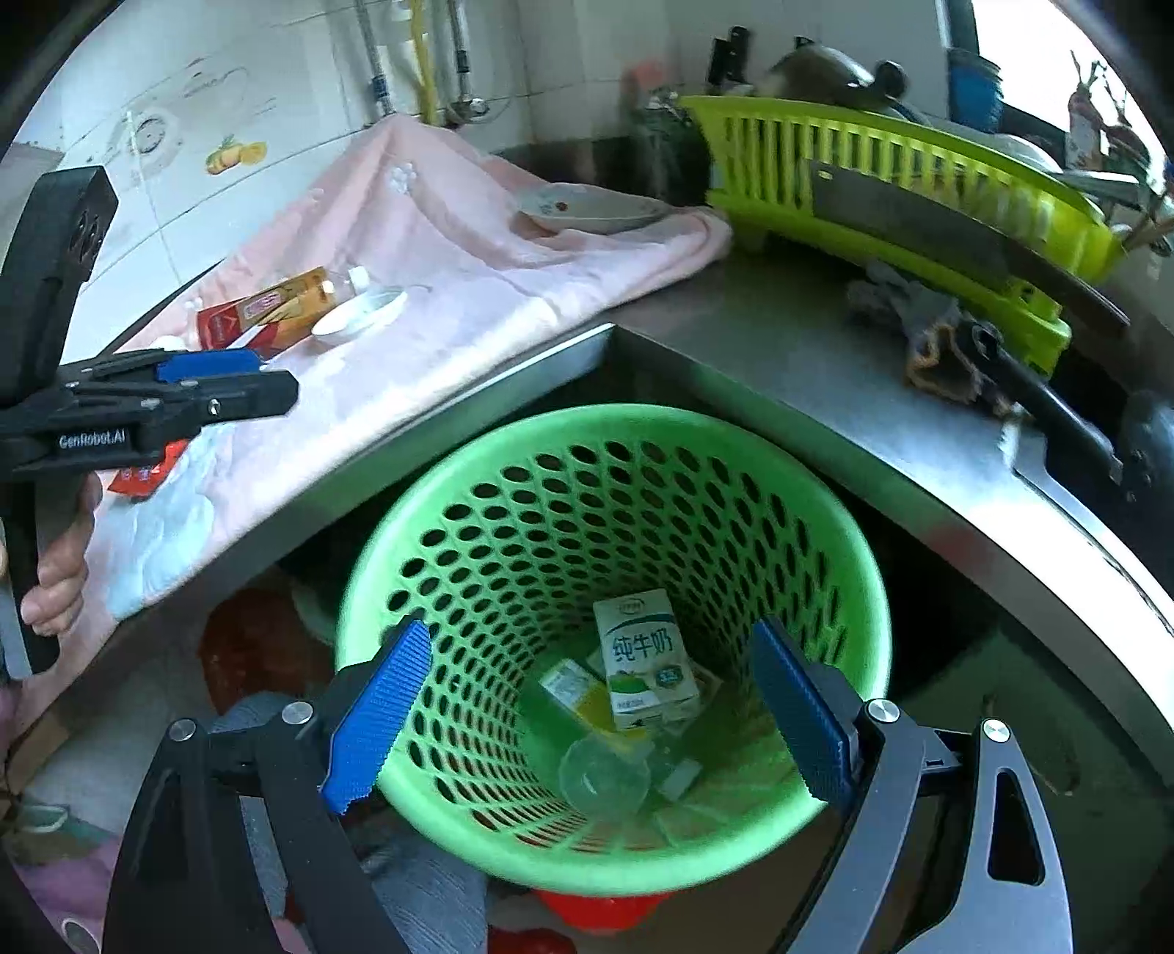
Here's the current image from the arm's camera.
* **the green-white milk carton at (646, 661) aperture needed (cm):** 6.6
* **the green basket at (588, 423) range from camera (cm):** 28.6
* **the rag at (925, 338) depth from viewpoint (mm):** 223
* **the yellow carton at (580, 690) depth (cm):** 35.2
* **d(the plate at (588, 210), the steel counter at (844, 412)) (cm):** 47.0
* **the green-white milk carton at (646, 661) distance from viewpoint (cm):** 32.9
